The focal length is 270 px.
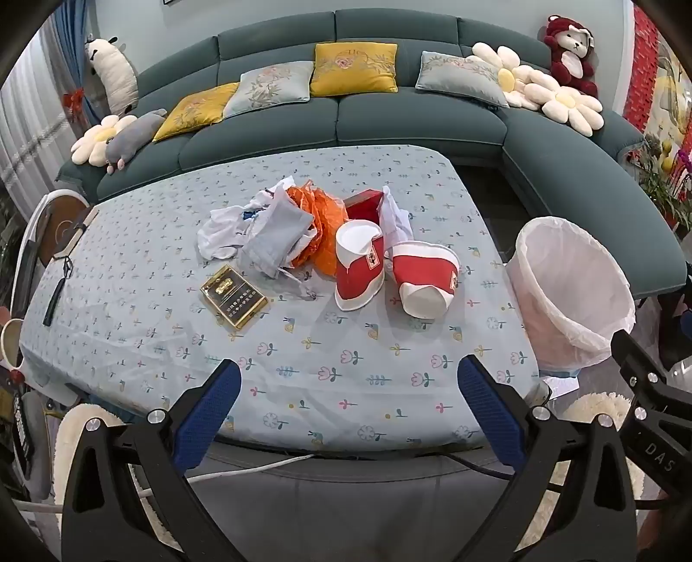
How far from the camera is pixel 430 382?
9.91 inches

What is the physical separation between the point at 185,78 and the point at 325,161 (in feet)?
4.877

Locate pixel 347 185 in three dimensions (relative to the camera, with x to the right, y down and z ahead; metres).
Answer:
(0.002, -0.176, 0.468)

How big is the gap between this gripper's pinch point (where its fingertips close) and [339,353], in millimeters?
156

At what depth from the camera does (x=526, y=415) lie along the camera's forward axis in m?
0.063

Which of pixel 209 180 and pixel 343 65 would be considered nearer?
pixel 209 180

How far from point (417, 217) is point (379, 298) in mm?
163

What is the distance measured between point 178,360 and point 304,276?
0.204 metres

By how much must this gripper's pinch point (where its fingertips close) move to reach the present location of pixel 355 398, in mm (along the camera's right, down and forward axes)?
(9, 83, 119)

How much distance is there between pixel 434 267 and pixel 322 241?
0.459 feet

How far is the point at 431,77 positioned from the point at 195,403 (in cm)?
132.7

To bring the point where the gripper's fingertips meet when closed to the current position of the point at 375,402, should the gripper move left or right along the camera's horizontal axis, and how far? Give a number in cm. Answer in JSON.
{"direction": "right", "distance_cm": 2.9}

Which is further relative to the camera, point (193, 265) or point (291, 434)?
point (193, 265)

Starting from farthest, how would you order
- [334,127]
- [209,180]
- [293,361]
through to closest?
[334,127]
[209,180]
[293,361]

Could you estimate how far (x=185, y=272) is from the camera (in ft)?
1.215

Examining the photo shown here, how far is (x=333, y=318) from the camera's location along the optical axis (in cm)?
30.6

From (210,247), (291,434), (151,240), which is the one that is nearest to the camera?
(291,434)

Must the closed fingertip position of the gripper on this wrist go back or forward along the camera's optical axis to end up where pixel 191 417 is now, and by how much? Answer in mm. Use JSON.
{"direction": "back", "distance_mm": 64}

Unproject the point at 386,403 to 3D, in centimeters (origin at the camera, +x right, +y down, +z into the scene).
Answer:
(3.9, 12.1, 24.3)

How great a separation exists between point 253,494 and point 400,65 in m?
1.605

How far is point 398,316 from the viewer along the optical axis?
30.2 cm

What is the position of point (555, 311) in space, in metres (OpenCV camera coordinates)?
(0.246, 0.036, 0.244)

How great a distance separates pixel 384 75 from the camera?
92.5 cm

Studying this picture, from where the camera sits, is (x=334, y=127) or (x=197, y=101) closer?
(x=334, y=127)

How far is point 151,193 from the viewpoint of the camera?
569mm

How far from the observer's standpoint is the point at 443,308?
27.3cm

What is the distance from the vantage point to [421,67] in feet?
3.245
